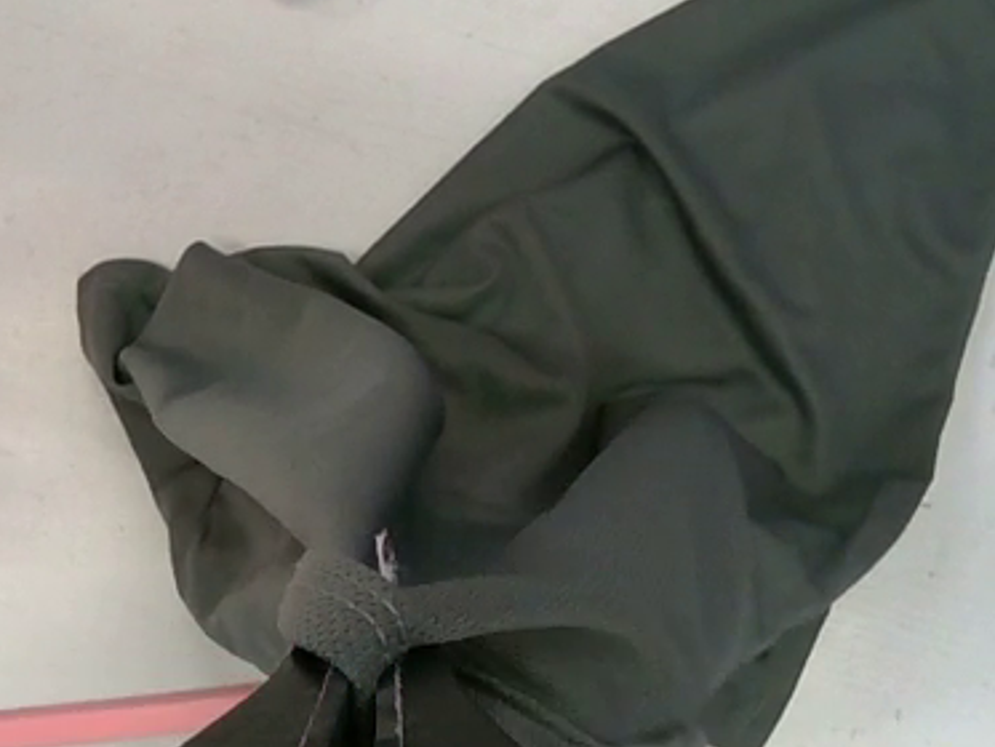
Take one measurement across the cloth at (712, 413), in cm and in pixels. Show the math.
Actual size ≈ 24.7 cm
Edges: (554, 76), (815, 632)
Size in pixels = √((815 − 554)² + (632 − 76)²) = 614 px
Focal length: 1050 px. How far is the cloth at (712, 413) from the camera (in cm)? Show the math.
Depth = focal length × actual size ÷ size in pixels = 1050 × 24.7 ÷ 614 = 42.2 cm
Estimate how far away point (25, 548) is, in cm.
43.8
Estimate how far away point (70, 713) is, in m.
0.430
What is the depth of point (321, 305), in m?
0.398
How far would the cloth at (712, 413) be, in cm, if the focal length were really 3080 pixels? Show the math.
Depth = focal length × actual size ÷ size in pixels = 3080 × 24.7 ÷ 614 = 123.9 cm
